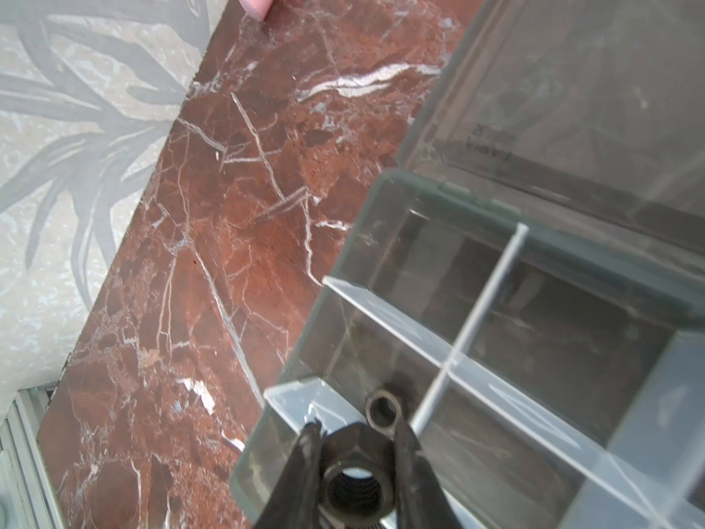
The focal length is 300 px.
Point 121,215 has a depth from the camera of 42.6 cm.
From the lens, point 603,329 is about 14.6 cm away.
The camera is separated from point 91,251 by 41.8 cm.
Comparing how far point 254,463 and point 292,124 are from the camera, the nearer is point 254,463.
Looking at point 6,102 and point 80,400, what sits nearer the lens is point 6,102.
